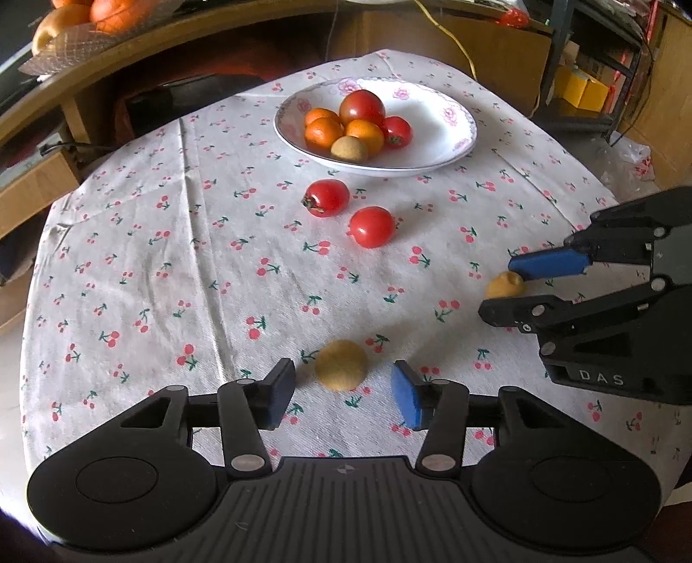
Ignore everything else; how wide is the cherry tomato at pixel (371, 225)? A rough figure will do. Write numbers in words.
Three centimetres
I'm trying to figure out if the cloth at pixel (186, 264) or the white plate at pixel (445, 131) is closer to the camera. Which?
The cloth
How far from the camera would you say the tan fruit at pixel (349, 149) is? A rough figure will do. Write numbers in words.
Twenty-one centimetres
